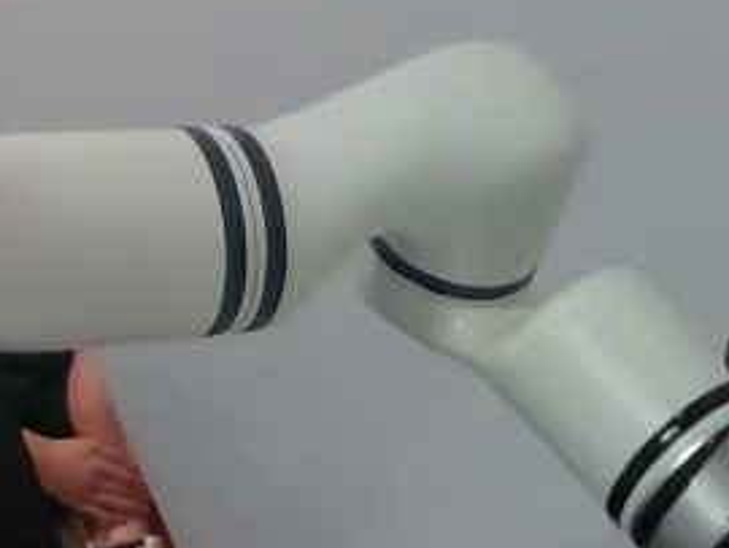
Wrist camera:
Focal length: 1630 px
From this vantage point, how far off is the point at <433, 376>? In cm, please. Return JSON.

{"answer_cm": 77.3}

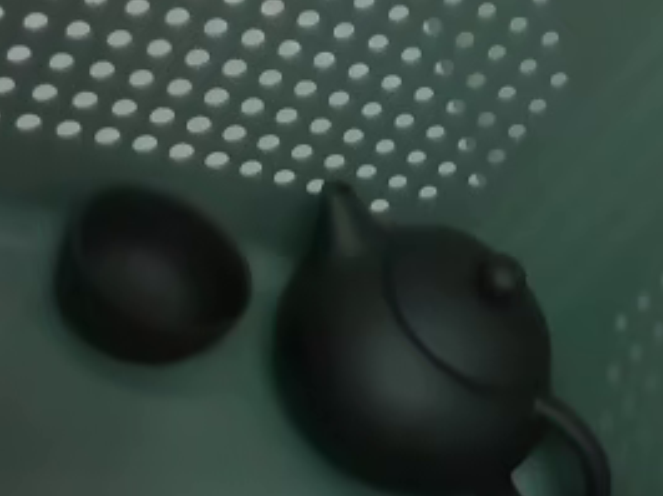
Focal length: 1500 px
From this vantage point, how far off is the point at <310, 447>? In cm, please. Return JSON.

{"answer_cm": 40.0}

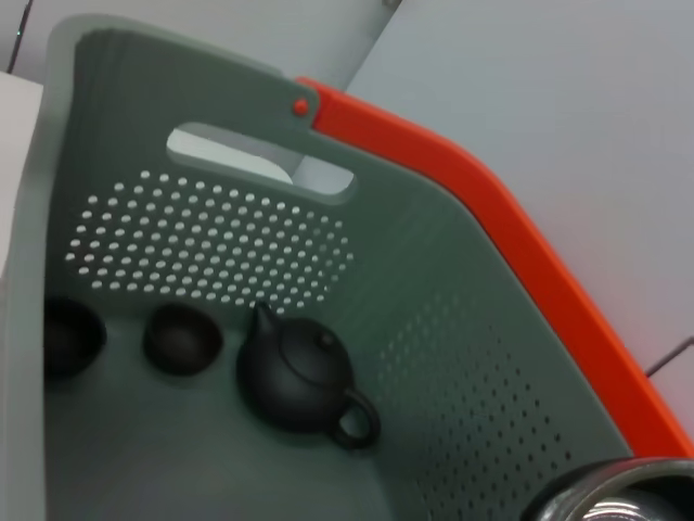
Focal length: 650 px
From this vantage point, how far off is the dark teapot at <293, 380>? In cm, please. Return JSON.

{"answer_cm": 39.6}

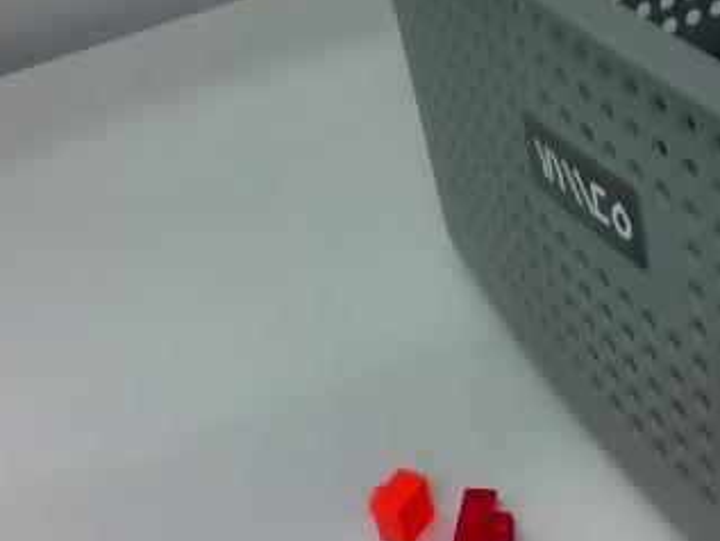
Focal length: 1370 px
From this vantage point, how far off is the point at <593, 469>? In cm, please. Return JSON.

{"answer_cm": 39.4}

